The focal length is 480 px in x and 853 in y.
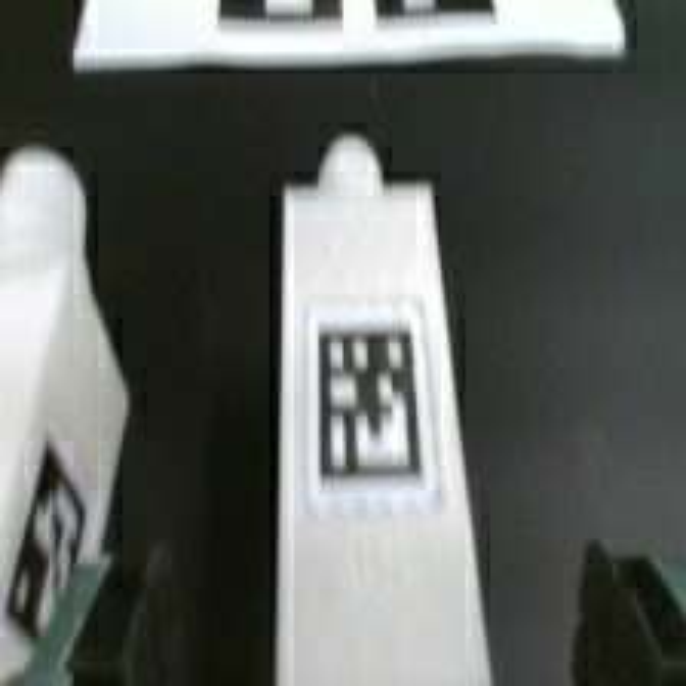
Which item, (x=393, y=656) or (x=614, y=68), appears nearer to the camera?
(x=393, y=656)

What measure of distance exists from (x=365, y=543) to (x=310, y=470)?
0.043 feet

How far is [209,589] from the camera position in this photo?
118 mm

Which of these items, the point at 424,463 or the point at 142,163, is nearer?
the point at 424,463

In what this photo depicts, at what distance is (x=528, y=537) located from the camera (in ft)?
0.408

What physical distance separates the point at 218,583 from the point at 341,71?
11.4 centimetres

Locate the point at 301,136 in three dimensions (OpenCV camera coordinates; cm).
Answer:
(-1.6, -4.0, 17.0)

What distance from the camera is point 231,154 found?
167 millimetres

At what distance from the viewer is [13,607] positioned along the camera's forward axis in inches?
3.52

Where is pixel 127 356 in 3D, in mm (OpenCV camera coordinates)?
(-63, 3, 139)

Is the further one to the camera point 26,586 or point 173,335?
point 173,335

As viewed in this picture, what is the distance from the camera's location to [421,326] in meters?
0.102

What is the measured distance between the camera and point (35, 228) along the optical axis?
0.381 feet

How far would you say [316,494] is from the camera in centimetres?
8.9

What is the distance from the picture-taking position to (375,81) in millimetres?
181

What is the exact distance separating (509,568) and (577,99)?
110mm

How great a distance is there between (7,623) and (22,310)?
0.035 m
